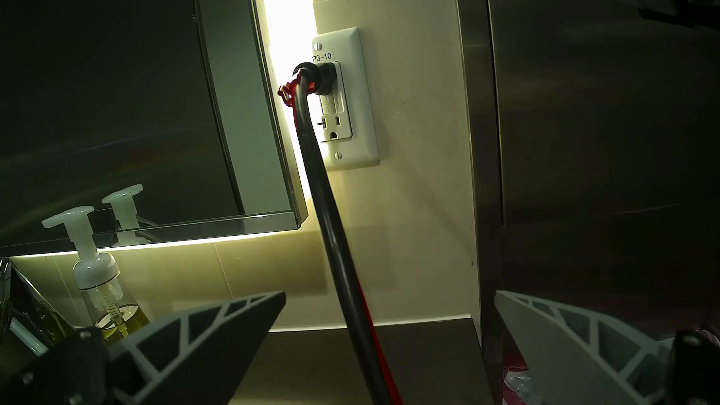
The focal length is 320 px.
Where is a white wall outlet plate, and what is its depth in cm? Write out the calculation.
Pixel: (341, 115)
Edge pixels: (328, 32), (350, 168)
Size in pixels = sqrt((350 - 328)^2 + (168 - 32)^2) = 138 px
Physical size ≈ 12.1 cm
Distance = focal length * physical size / size in pixels = 320 * 12.1 / 138 = 28.1 cm
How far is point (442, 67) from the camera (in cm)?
27.1
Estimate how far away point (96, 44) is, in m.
0.228
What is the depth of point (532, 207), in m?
0.303
